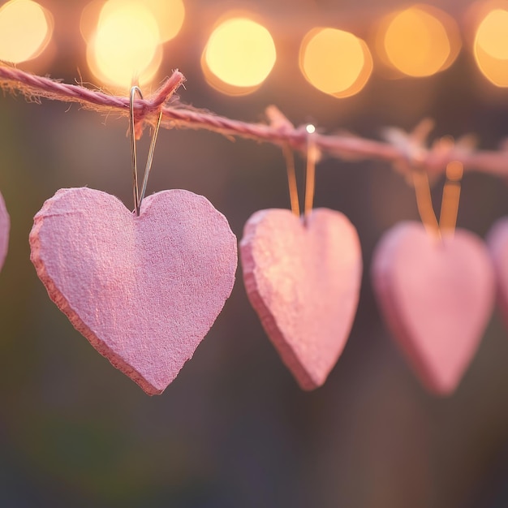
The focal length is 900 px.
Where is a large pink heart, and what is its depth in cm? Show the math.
Pixel: (135, 274)
Opposite edges: (41, 209), (210, 326)
Size in pixels = sqrt((210 - 41)**2 + (326 - 209)**2) = 206 px
Actual size ~ 5.0 cm
Distance = focal length * actual size / size in pixels = 900 * 5.0 / 206 = 21.8 cm
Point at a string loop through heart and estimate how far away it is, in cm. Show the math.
Pixel: (134, 152)
Opposite edges: (139, 87), (139, 213)
Size in pixels = 213 - 87 = 126 px
Actual size ~ 3.1 cm
Distance = focal length * actual size / size in pixels = 900 * 3.1 / 126 = 22.1 cm
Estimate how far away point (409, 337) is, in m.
0.29
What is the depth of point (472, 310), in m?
0.31
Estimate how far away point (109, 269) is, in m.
0.21
